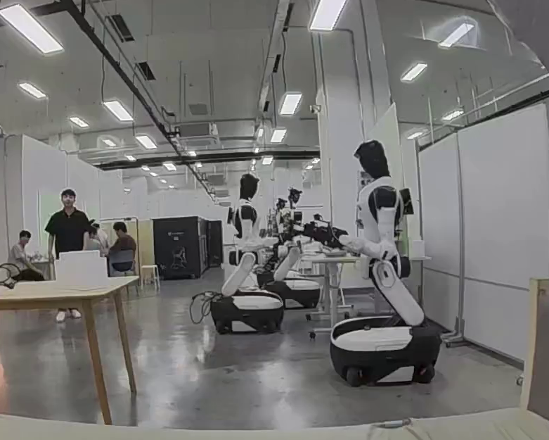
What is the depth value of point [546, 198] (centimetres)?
From the lens, point [546, 198] is about 222 cm away.
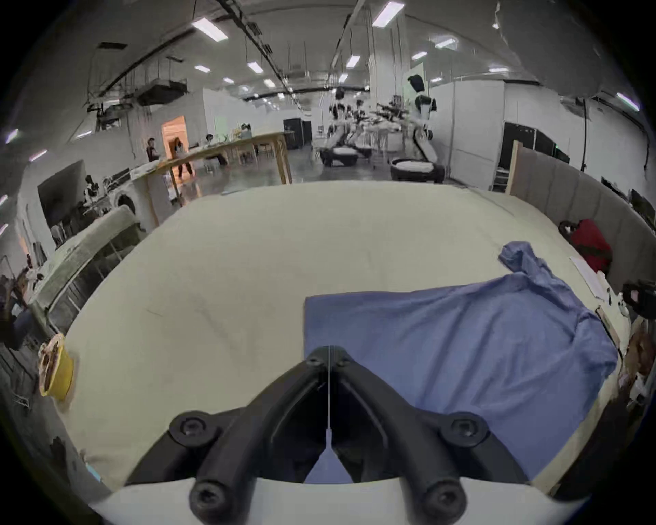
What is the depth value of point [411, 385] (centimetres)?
From the lens, point [411, 385] is about 18 cm away.
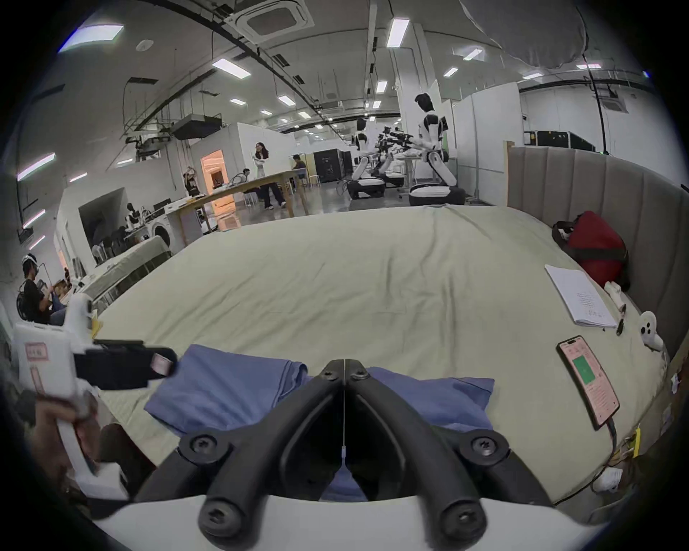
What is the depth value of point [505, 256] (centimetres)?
From the lens, point [505, 256] is about 43 cm away.
